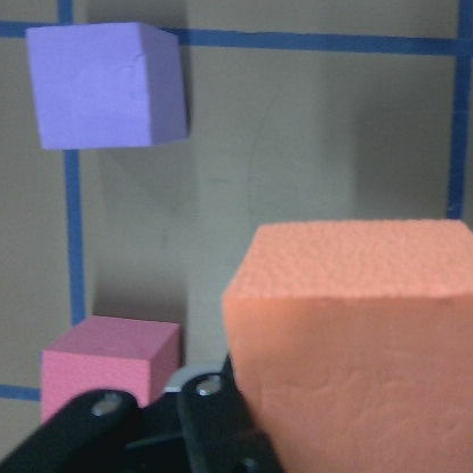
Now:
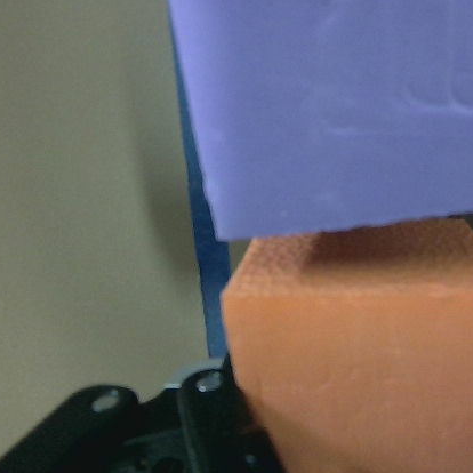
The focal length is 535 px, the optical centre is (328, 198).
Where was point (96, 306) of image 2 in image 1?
out of view
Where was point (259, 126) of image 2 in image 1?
out of view
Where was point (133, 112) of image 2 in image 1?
out of view
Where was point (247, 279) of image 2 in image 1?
moved
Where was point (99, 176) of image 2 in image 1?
out of view
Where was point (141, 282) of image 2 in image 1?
out of view
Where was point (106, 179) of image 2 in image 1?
out of view
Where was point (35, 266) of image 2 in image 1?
out of view
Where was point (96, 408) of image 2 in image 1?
on the gripper
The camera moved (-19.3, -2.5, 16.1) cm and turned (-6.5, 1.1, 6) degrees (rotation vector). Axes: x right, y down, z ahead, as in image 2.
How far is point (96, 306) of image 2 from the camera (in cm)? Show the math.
In image 1: out of view, so can't triangulate
Depth by eye ≈ 16.7 cm
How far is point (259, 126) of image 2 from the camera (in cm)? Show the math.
In image 1: out of view, so can't triangulate
Depth by eye ≈ 8.7 cm
